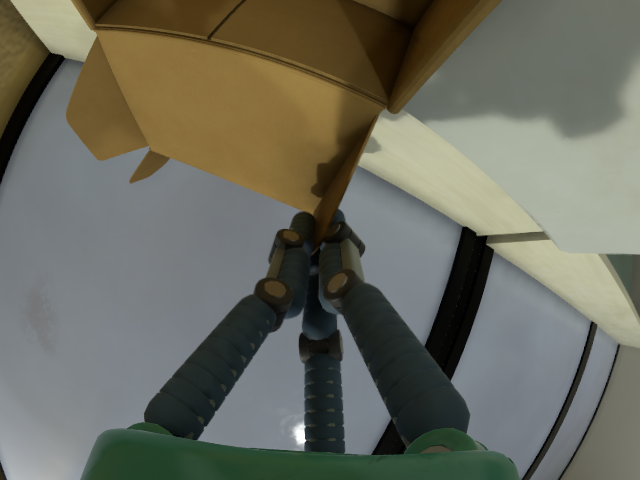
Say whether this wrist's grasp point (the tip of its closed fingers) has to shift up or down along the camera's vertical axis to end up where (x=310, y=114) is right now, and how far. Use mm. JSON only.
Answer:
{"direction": "up", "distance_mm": 53}

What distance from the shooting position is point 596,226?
0.17m

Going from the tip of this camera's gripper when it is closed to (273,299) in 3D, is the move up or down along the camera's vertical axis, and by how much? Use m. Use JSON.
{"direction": "down", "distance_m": 0.024}

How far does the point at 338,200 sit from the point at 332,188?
0.113ft

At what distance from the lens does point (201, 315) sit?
0.30m

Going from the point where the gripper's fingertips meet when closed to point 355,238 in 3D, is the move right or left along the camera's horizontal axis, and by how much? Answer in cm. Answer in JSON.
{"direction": "right", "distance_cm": 1.8}

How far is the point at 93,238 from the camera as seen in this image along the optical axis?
26.3cm

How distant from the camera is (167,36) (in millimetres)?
82

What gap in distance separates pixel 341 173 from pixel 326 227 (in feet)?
0.10

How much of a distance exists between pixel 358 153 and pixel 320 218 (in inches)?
2.23

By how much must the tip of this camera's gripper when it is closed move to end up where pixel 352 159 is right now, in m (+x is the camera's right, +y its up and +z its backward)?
(0.015, 0.034, 0.048)

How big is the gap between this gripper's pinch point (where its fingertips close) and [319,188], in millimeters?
32

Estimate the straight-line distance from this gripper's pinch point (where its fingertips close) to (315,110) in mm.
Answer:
79

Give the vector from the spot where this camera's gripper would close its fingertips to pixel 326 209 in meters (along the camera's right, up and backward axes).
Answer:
(0.004, 0.013, 0.020)

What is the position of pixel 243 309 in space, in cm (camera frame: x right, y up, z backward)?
(-2.6, -2.3, -8.6)

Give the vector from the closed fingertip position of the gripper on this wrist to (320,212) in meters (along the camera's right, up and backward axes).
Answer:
(0.001, 0.014, -0.001)

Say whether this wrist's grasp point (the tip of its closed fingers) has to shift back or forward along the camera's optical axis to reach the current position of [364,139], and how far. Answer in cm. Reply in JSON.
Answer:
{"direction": "back", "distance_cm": 6.0}

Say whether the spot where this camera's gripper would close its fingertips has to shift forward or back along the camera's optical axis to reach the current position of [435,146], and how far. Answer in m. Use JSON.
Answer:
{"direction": "forward", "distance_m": 0.077}

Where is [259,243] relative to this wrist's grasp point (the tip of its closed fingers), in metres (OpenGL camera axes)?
(-0.073, -0.007, -0.157)

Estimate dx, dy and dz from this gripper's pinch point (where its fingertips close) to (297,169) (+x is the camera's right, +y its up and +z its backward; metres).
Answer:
(-0.013, 0.040, 0.005)
